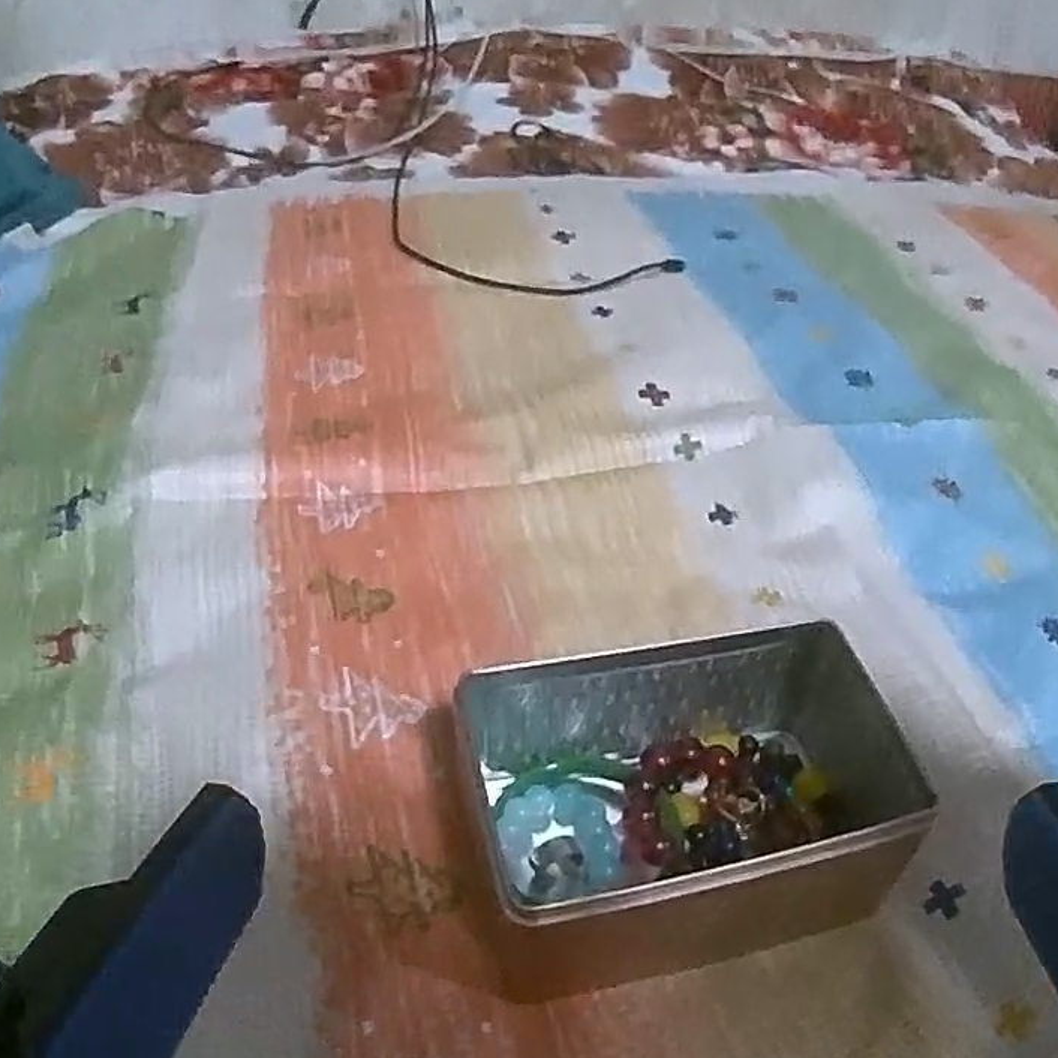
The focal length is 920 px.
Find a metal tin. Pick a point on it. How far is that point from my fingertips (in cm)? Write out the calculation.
Where the fingertips would meet: pixel (629, 781), depth ≈ 13.1 cm
Metal tin: pixel (778, 678), depth ≈ 34.6 cm
Forward = object depth − fingertip depth = 34.6 − 13.1 = 21.5 cm
Right of the fingertips ≈ 5.6 cm
Down from the fingertips ≈ 1.8 cm
Straight-line distance = √(forward² + right² + down²) = √(21.5² + 5.6² + 1.8²) = 22.3 cm
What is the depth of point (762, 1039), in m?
0.268
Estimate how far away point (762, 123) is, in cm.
96.9
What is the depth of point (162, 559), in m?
0.397
